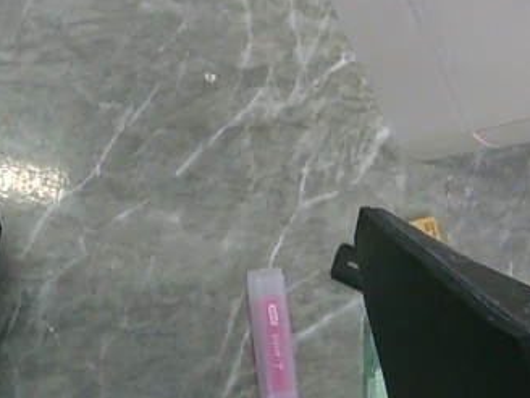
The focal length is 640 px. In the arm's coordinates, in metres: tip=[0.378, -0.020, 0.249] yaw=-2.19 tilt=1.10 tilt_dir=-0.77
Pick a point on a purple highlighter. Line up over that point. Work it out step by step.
Purple highlighter: pixel (269, 296)
Spot straight below the gripper: (81, 246)
Gap right in the picture ≈ 0.112 m
Gap up in the picture ≈ -0.027 m
Picture right, in the arm's axes = (cos(yaw), sin(yaw)) = (cos(-2.19), sin(-2.19)) = (-0.580, -0.814)
Picture up, in the arm's axes = (-sin(yaw), cos(yaw)) = (0.814, -0.580)
Move = gap right × picture right + gap up × picture up = 0.112 × (-0.580, -0.814) + (-0.027) × (0.814, -0.580) = (-0.087, -0.076) m
Goal = tip + move = (0.378, -0.020) + (-0.087, -0.076) = (0.291, -0.096) m
Length of the move = √((-0.087)² + (-0.076)²) = 0.116 m
Lined up to begin with (within 0.02 m)? 0.116 ≥ 0.02, so no
